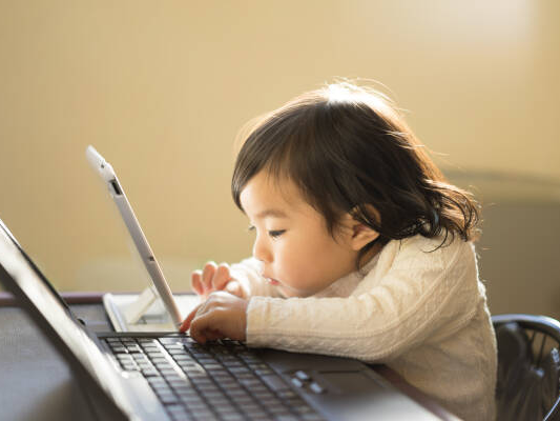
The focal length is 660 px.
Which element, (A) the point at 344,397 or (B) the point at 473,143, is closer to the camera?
(A) the point at 344,397

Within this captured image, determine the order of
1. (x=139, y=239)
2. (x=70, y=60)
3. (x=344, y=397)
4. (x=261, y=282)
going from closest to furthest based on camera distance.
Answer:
(x=344, y=397) → (x=139, y=239) → (x=261, y=282) → (x=70, y=60)

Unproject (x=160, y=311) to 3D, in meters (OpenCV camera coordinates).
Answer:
(-0.16, 0.14, 0.90)

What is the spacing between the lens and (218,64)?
6.21 ft

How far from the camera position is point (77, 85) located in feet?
5.86

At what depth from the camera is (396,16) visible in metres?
2.07

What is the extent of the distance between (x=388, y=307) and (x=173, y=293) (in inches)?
21.0

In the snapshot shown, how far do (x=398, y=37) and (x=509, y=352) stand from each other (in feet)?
4.46

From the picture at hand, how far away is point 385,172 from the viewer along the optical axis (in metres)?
0.81

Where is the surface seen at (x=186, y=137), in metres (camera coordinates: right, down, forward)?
(-0.27, -0.21, 1.90)

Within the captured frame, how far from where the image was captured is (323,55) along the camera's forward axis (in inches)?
78.5

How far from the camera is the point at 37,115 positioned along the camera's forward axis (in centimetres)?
176

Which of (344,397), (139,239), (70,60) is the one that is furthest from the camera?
(70,60)

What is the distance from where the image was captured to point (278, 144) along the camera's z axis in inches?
32.8

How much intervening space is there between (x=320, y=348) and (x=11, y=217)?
135 centimetres

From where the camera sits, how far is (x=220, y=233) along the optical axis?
1.99 m

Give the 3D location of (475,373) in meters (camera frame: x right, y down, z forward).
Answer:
(0.23, 0.19, 0.79)

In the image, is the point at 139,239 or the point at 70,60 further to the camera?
the point at 70,60

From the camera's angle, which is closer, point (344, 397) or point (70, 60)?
point (344, 397)

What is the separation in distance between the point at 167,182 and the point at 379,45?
78 centimetres

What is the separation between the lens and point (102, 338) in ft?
2.22

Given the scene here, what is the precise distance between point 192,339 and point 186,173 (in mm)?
1235

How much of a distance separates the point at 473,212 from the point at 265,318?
1.06 feet
